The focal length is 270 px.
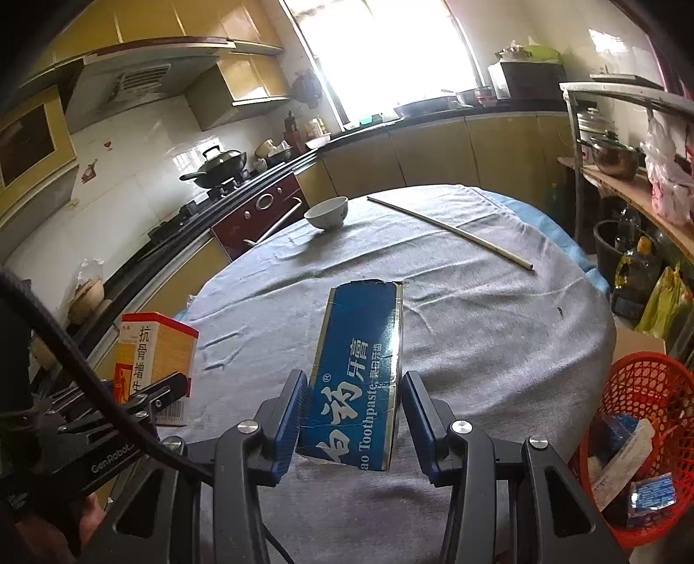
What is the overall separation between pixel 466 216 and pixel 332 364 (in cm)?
46.6

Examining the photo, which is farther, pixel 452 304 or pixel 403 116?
pixel 403 116

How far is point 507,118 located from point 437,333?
4.571 ft

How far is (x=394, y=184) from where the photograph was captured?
4.590 feet

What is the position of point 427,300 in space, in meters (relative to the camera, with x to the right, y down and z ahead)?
(0.097, -0.008, 0.334)

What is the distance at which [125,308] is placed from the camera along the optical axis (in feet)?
1.561

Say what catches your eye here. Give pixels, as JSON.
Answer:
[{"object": "red basket", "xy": [651, 438]}]

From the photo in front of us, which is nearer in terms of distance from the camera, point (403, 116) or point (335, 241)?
point (335, 241)

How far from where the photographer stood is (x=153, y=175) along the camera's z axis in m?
0.962

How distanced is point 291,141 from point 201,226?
1375 mm

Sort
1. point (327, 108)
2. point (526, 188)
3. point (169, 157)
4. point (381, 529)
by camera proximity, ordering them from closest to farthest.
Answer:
point (381, 529)
point (169, 157)
point (526, 188)
point (327, 108)

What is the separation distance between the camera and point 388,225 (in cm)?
54.9

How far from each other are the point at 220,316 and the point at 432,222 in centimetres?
47.5

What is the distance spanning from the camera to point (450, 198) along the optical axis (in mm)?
556

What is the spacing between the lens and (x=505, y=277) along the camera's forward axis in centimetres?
30.7

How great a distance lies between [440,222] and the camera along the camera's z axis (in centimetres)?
46.9

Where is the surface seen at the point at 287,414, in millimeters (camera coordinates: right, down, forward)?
(-22, 37, 84)

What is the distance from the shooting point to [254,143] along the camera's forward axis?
1647 millimetres
